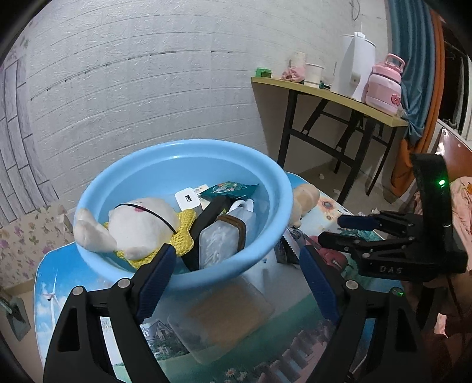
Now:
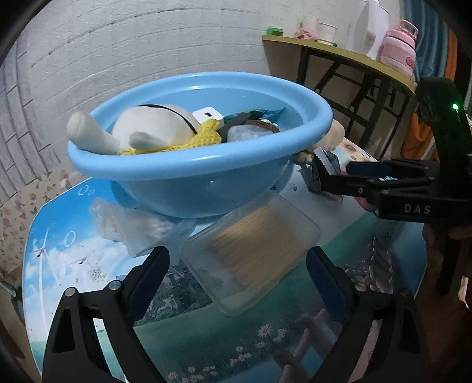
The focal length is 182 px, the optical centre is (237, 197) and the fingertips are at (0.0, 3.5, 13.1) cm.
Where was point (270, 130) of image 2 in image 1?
[237, 227]
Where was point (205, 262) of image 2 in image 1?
[187, 323]
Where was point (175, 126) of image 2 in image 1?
[158, 232]
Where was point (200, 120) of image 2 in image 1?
[180, 204]
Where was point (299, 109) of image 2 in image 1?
[269, 190]
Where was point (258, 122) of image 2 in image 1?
[227, 217]
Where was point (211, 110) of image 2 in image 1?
[190, 192]
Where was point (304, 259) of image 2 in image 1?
[264, 324]
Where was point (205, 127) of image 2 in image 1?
[182, 224]
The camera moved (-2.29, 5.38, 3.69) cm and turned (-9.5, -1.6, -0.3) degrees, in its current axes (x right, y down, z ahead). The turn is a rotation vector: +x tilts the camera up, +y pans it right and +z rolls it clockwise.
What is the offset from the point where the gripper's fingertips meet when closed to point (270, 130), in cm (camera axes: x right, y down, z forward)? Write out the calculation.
In image 1: (237, 227)
Lens distortion: too large to triangulate
Depth by eye ≈ 13.8 cm
Right of the camera ≈ 2.7 cm
Down from the camera ≈ -5.4 cm
From the fingertips = (right, down, depth) - fingertips = (2.7, -5.4, 13.8) - (0.0, 3.5, 13.1) = (2.7, -8.9, 0.7) cm
Would the fingertips close on that exact spot? no
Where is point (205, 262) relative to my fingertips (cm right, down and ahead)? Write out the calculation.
In image 1: (187, 323)
Lens distortion: too large to triangulate
Depth by eye ≈ 13.4 cm
Right of the camera ≈ -2.5 cm
Down from the camera ≈ 5.1 cm
From the fingertips = (right, down, depth) - fingertips = (-2.5, 5.1, 13.4) - (0.0, 3.5, 13.1) = (-2.5, 1.6, 0.3) cm
Would the fingertips close on that exact spot? maybe
